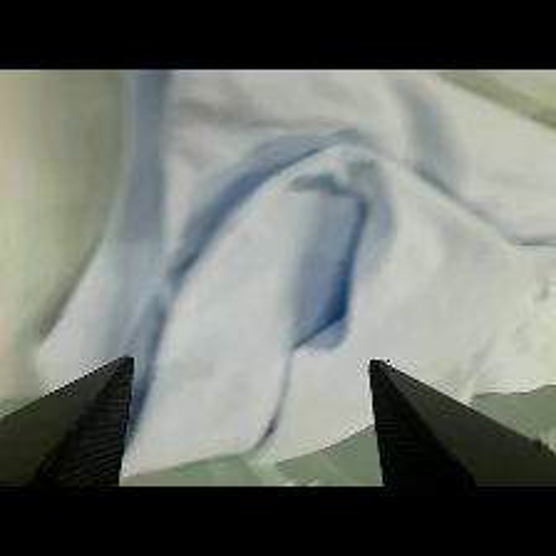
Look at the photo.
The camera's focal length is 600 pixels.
3D dist the surface at (85, 219) to the surface at (140, 189) = 2.1 centimetres
3D dist the surface at (222, 251) to the surface at (405, 269) = 11.9 centimetres
3D dist the surface at (43, 189) to the surface at (512, 179) = 25.4 centimetres
the surface at (140, 189) z distance from camera = 20.2 centimetres
proximity winner the surface at (512, 179) vs the surface at (85, 219) = the surface at (85, 219)
closest between the surface at (222, 251) and the surface at (304, 289) = the surface at (222, 251)
greater camera distance (the surface at (43, 189), the surface at (405, 269)) = the surface at (405, 269)
